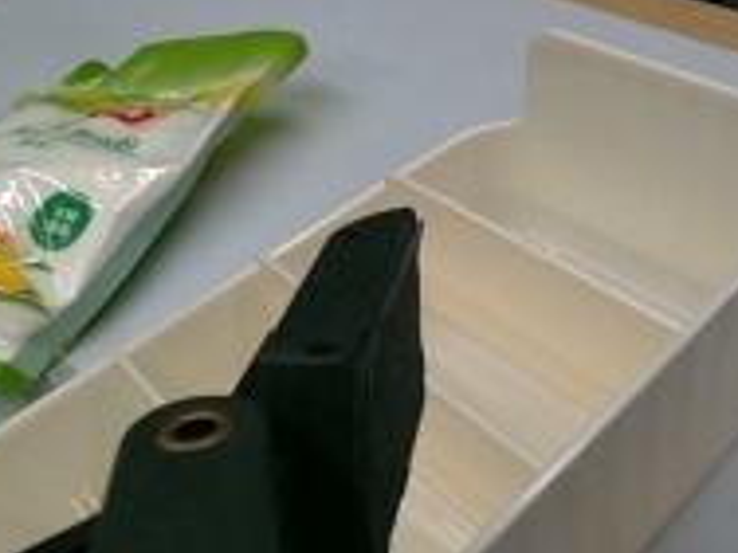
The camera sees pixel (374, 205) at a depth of three hundred one millimetres.
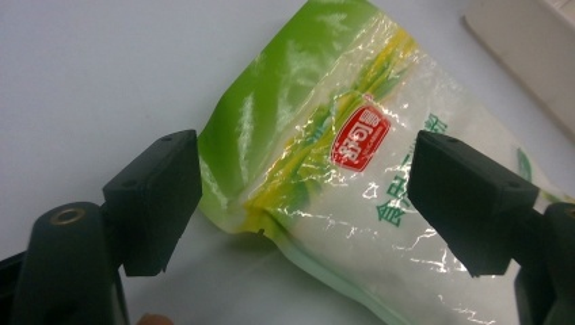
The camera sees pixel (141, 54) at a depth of one hundred fifty-four millimetres.
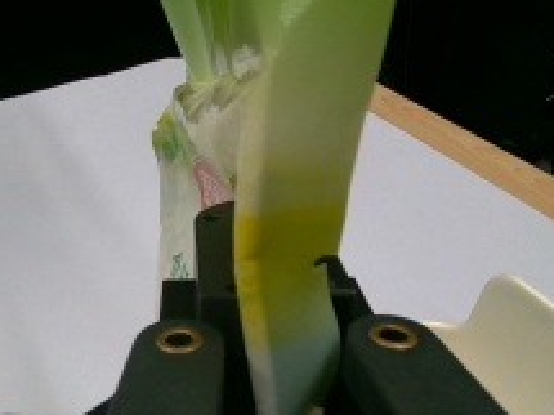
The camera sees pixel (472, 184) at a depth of four hundred forty-eight millimetres.
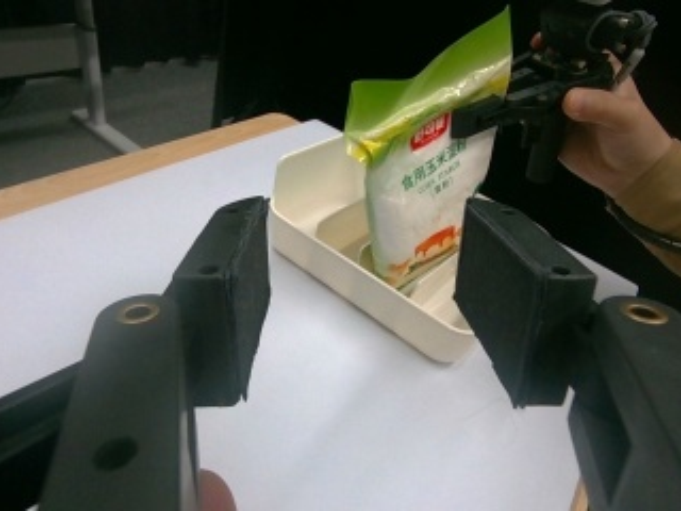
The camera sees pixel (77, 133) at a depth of one thousand eight hundred twenty millimetres.
